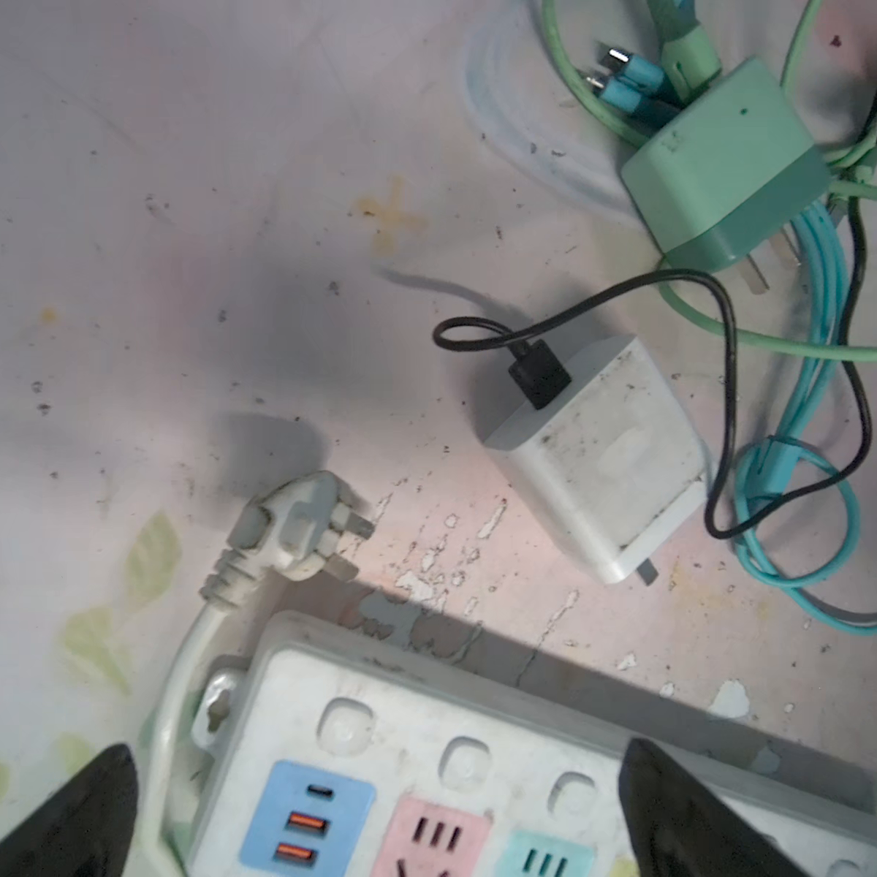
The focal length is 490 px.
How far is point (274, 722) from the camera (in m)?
0.148
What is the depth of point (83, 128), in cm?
14.9
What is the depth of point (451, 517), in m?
0.182
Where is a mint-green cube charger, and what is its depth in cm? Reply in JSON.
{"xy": [726, 172], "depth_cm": 15.2}
